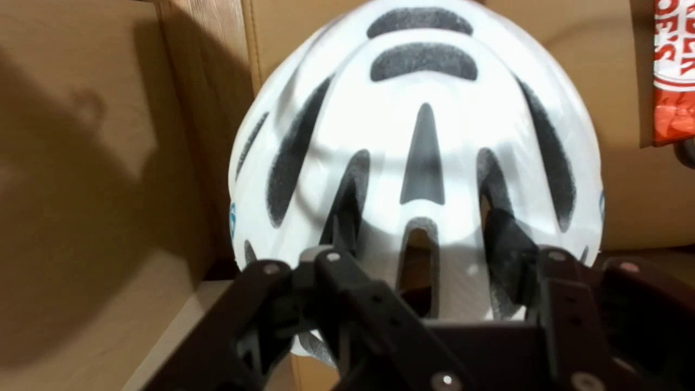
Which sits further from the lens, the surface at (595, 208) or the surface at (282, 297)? surface at (595, 208)
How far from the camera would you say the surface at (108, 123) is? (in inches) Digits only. 29.5
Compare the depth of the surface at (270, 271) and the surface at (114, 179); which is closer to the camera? surface at (270, 271)
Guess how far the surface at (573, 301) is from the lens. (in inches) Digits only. 3.8
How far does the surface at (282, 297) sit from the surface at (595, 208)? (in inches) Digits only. 5.3
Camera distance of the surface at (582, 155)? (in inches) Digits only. 6.4
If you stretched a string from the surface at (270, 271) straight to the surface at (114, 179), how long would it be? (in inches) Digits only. 30.5
